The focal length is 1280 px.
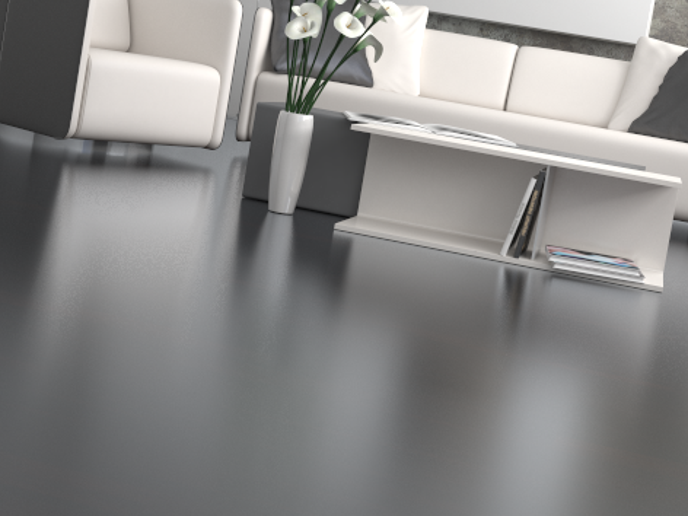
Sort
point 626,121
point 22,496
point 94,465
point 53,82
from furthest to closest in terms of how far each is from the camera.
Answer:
1. point 626,121
2. point 53,82
3. point 94,465
4. point 22,496

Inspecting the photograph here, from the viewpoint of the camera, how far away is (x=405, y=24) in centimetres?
612

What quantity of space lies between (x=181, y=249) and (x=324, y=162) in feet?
3.81

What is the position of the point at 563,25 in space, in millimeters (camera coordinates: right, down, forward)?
(1345, -1424, 7724)

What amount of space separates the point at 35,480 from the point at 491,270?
86.2 inches

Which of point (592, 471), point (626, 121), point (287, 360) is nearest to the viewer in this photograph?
point (592, 471)

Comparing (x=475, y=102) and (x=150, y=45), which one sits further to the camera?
(x=475, y=102)

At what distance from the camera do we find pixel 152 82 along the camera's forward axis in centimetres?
480

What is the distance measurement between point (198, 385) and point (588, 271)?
75.8 inches

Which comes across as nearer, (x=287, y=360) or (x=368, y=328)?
(x=287, y=360)

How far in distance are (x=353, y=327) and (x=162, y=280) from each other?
0.43m

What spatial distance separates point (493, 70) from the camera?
605cm

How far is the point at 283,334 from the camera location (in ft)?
7.69

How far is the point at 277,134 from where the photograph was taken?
3932 millimetres

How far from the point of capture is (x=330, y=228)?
3.82 m

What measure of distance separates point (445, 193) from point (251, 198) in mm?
650

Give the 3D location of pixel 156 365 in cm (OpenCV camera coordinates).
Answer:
(-28, 16, 200)

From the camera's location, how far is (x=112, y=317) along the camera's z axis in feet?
7.46

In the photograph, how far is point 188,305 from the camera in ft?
8.08

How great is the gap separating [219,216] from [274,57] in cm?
217

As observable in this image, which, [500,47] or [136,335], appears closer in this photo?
[136,335]

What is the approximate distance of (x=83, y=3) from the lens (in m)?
4.52

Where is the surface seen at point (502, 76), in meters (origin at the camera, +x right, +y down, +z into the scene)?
(0.75, -0.86, 6.04)
